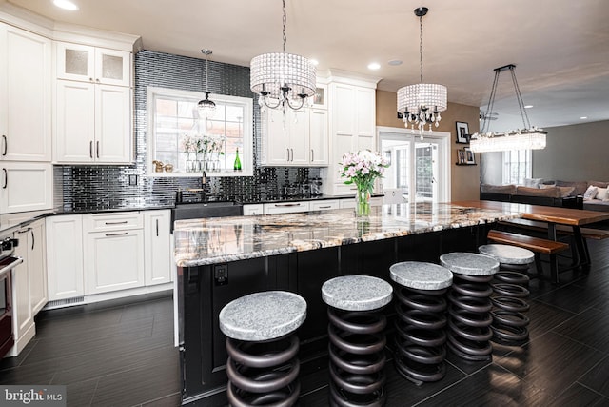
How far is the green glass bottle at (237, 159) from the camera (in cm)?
423.6
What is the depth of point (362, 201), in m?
2.531
